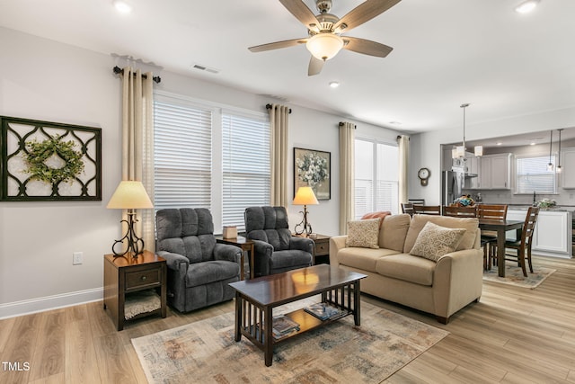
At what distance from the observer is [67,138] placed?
3.18 metres

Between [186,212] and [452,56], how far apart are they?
11.8 feet

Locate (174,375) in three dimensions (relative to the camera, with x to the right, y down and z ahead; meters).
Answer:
(-0.75, 1.22, 1.99)

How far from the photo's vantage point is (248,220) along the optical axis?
4.10 m

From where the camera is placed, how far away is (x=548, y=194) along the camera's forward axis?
7.59 m

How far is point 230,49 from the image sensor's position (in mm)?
3281

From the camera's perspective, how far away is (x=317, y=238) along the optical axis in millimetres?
4418

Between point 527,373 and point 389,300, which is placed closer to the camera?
point 527,373

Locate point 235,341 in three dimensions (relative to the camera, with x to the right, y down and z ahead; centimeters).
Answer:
(-42, 122, 243)

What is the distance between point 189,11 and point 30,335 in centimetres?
310

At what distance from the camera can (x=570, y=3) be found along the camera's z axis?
2.41m

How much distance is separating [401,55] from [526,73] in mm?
1836

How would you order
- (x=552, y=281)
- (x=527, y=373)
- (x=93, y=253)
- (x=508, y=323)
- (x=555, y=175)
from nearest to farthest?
(x=527, y=373), (x=508, y=323), (x=93, y=253), (x=552, y=281), (x=555, y=175)

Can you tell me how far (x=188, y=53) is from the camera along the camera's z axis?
3.36m

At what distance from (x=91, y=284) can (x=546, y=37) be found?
542cm

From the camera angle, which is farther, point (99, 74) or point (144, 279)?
point (99, 74)

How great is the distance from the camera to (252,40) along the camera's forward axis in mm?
3084

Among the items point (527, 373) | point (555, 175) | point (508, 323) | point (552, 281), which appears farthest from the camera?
point (555, 175)

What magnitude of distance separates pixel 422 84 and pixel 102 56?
4143 millimetres

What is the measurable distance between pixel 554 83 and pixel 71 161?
6.21m

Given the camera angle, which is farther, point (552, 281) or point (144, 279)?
point (552, 281)

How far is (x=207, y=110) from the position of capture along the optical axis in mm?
4207

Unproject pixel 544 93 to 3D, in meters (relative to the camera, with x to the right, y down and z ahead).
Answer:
(3.96, -1.51, 4.58)
